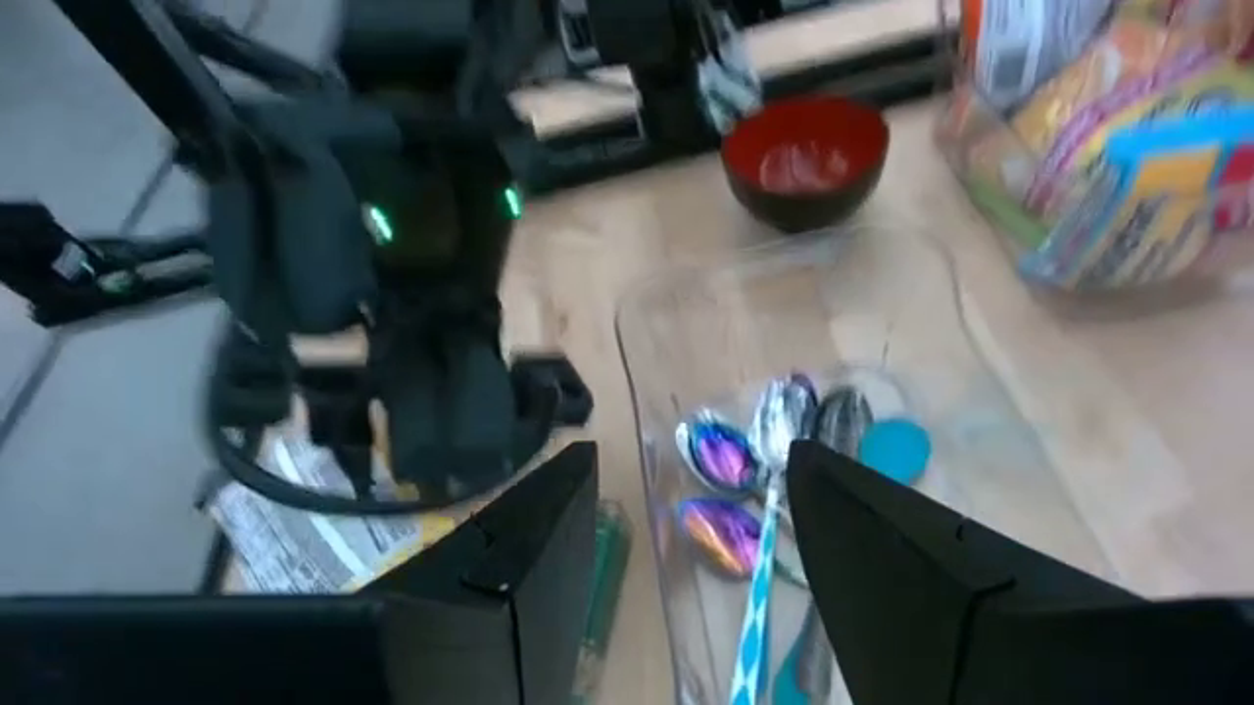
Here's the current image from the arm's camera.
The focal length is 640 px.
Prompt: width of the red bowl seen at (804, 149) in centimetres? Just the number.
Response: 10.9

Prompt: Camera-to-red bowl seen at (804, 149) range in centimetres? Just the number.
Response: 47.4

